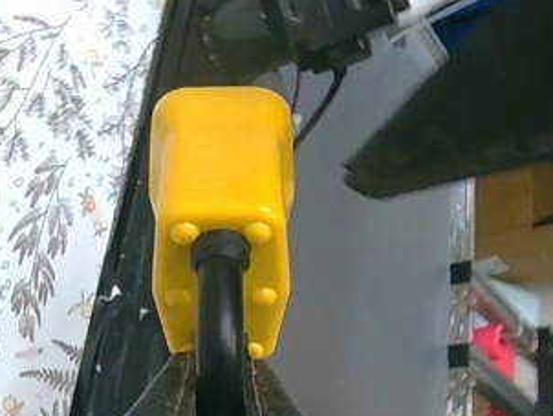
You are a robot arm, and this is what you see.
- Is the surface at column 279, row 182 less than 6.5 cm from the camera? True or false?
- false
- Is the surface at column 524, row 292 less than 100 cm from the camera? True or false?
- false
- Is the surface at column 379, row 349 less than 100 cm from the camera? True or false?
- true
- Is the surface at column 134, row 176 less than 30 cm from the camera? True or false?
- false
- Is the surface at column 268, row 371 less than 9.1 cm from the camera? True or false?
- false
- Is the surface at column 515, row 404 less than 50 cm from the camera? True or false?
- false
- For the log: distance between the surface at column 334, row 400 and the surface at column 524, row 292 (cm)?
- roughly 186.9 cm
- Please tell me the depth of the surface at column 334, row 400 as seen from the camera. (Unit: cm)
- roughly 61.3 cm
